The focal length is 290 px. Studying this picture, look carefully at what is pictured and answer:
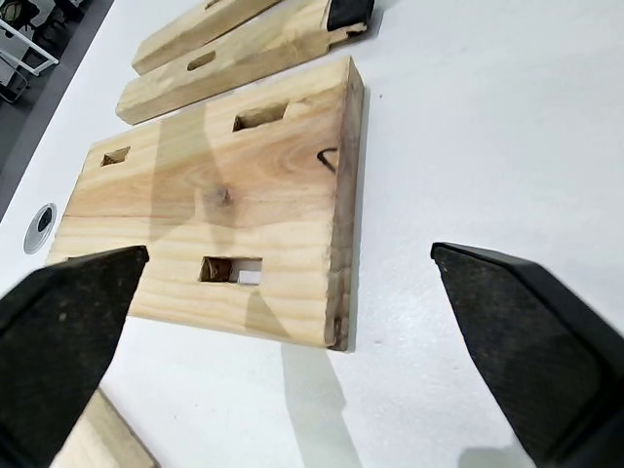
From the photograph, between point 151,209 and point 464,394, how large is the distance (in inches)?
8.42

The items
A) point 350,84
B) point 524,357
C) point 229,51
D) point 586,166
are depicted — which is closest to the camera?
point 524,357

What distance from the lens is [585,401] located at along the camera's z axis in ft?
0.167

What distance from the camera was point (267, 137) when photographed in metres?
0.177

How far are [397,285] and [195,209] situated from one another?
13.2cm

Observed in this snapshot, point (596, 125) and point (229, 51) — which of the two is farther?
point (229, 51)

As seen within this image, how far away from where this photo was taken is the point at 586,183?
4.56 inches

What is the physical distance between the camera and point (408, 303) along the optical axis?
0.436 feet

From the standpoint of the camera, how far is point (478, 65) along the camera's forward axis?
156 millimetres

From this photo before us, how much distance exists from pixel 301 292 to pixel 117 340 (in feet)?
0.241

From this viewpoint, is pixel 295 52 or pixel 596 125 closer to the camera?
pixel 596 125

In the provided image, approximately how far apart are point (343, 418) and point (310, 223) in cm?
9.0

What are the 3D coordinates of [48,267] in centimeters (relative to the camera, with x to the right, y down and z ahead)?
(-6.1, 0.5, 6.9)

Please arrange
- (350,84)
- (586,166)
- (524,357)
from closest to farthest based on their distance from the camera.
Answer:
(524,357), (586,166), (350,84)

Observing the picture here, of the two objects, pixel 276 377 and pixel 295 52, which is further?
pixel 295 52

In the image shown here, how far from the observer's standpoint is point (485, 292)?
0.074 meters

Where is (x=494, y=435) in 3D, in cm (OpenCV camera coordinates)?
(6.5, 6.7, 10.4)

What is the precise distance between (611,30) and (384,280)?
157 millimetres

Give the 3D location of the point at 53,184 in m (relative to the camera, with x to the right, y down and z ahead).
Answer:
(-0.331, -0.078, 0.381)

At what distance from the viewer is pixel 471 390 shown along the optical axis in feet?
0.365

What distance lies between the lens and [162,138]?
23.3 cm

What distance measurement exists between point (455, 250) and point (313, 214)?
0.074 m

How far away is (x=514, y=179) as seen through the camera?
12.9 cm
